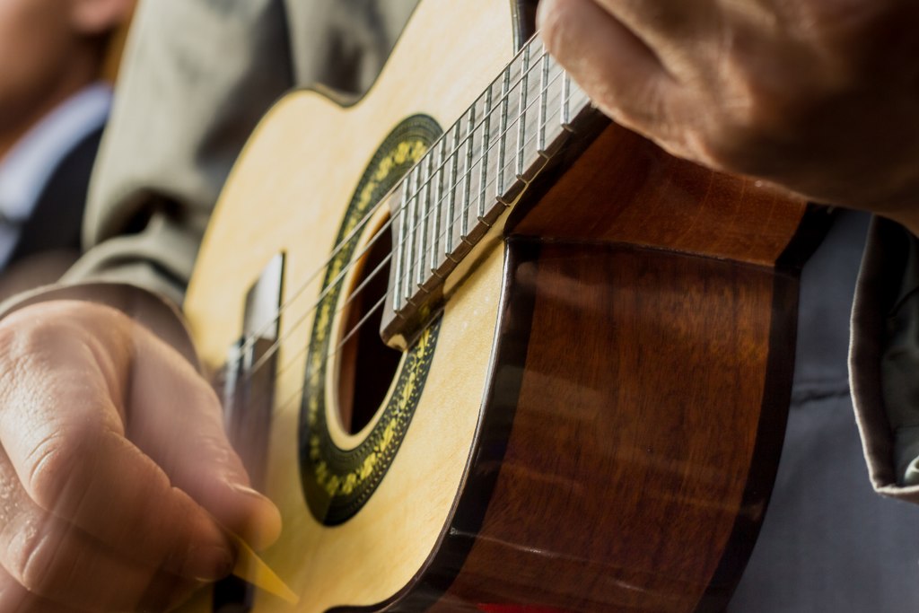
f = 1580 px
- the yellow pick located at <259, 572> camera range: 47.9 cm
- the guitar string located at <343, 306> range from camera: 48.2 cm
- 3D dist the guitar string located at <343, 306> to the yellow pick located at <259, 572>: 8.4 cm
